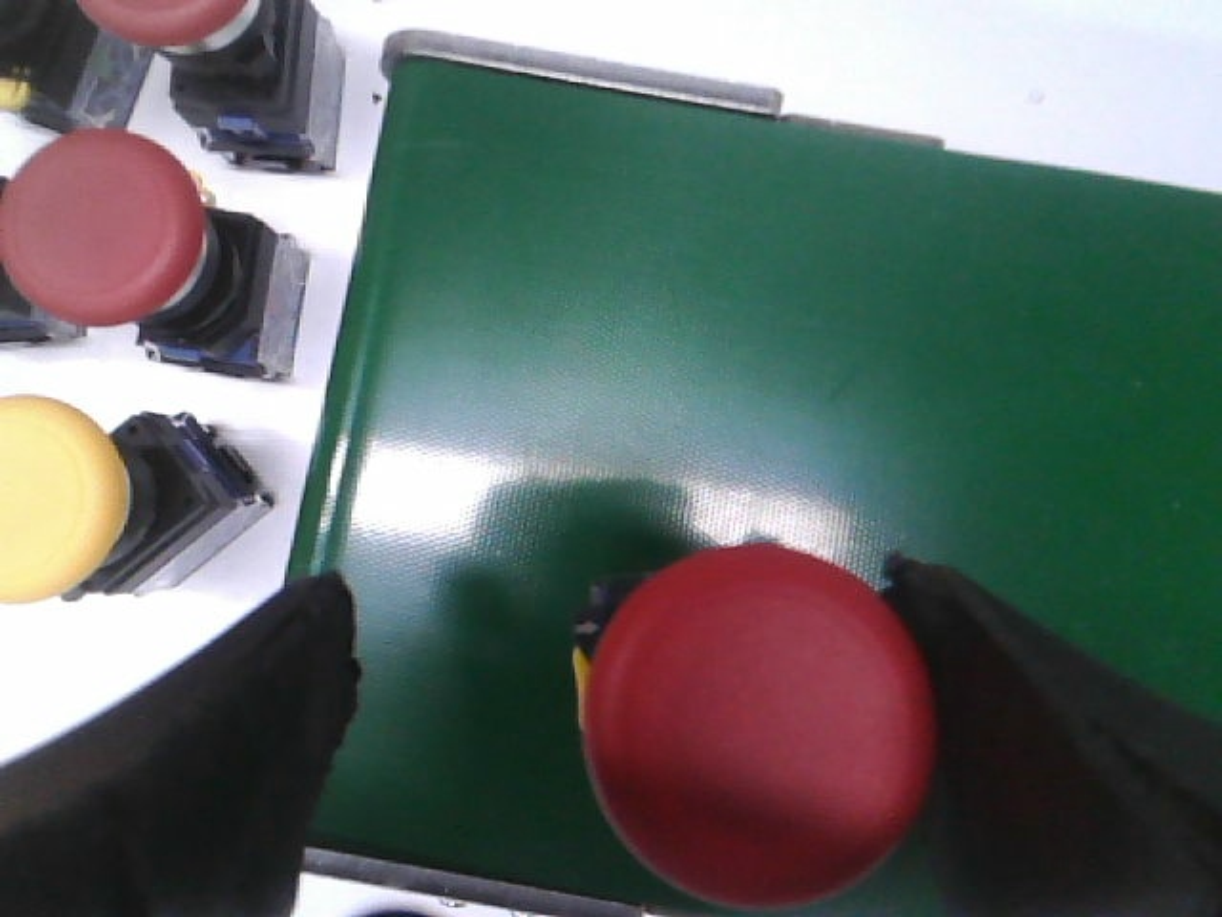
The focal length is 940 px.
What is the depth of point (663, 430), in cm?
18.2
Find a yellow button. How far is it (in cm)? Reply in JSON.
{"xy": [65, 491], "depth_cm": 17.3}
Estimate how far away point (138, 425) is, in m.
0.211
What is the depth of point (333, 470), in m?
0.182
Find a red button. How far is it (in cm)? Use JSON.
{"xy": [760, 698], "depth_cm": 9.5}
